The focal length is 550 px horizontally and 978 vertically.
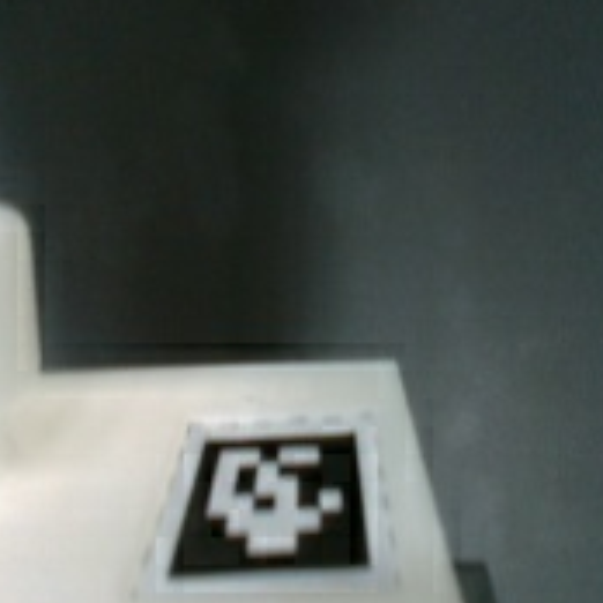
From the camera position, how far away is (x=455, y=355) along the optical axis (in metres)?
0.14

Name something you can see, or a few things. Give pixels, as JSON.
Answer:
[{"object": "black-and-white marker tag", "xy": [275, 500]}, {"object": "tray", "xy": [247, 500]}]

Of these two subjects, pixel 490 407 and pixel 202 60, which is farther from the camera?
pixel 490 407

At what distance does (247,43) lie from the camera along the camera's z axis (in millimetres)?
120

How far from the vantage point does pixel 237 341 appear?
137mm

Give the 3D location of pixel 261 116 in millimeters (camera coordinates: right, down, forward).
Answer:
(-9, -23, 124)

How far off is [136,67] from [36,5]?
0.069ft

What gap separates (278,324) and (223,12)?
0.04m

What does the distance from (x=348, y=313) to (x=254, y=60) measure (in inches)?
1.61

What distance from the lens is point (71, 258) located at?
0.13 meters

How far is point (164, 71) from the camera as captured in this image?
12.1cm

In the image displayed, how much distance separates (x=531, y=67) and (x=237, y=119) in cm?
6.7

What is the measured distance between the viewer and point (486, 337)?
138 millimetres

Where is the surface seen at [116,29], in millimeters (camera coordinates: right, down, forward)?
(-39, -33, 119)

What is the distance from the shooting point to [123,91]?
0.12 meters

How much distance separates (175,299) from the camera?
134mm
